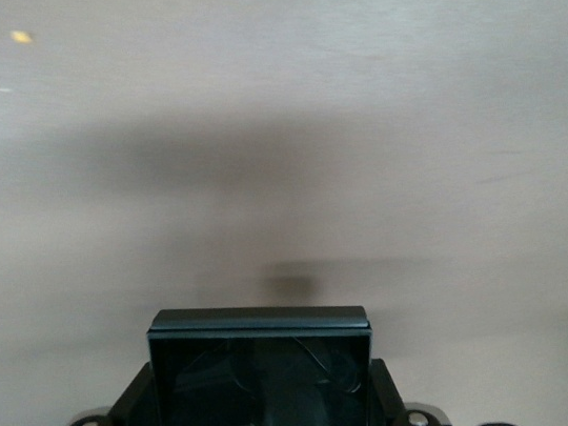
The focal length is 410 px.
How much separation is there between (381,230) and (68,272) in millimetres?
139

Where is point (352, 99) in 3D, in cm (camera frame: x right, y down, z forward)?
(2.7, -4.4, 15.8)

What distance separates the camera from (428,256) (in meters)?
0.175

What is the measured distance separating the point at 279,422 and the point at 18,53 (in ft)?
0.545

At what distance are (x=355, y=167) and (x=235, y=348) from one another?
84mm

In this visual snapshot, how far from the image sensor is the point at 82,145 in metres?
0.166

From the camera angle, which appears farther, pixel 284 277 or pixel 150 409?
pixel 284 277

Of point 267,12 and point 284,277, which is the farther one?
point 284,277

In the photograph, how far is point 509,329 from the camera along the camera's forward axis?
0.183m

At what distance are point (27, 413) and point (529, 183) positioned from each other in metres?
0.261

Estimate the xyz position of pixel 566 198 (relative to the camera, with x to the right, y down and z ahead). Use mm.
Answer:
(117, -6, 166)

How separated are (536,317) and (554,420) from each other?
0.203 ft

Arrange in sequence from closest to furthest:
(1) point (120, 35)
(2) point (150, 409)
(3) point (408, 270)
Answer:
(2) point (150, 409) < (1) point (120, 35) < (3) point (408, 270)

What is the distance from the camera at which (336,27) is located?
151 mm

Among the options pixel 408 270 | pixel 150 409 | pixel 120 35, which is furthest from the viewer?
pixel 408 270

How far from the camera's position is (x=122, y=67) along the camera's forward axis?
0.516ft

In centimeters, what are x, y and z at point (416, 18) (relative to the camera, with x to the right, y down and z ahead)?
(4.8, -7.1, 14.9)

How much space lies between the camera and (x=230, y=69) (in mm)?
156

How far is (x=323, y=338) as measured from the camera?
0.416 feet

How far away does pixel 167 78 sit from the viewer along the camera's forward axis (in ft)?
0.518

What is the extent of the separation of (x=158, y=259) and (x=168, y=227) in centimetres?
1.6

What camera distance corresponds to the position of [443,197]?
6.59 inches
